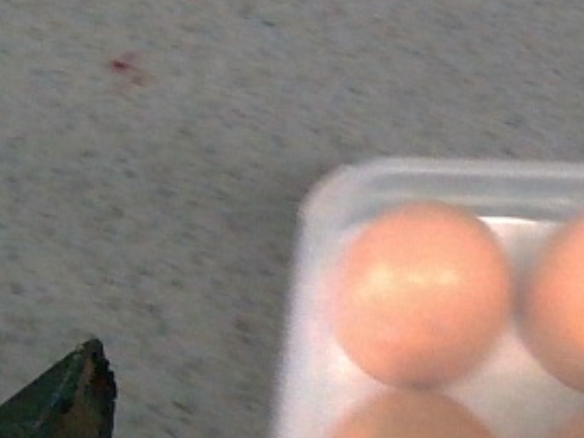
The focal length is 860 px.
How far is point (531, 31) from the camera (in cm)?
30.5
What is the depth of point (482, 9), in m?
0.311
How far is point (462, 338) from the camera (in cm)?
18.2
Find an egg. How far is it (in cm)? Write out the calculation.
Position in the image: (421, 278)
Endpoints: (422, 202), (422, 387)
Apparent size = 387 - 202 = 185 px
Real size ~ 4.0 cm
Distance = focal length * real size / apparent size = 860 * 4.0 / 185 = 18.6 cm
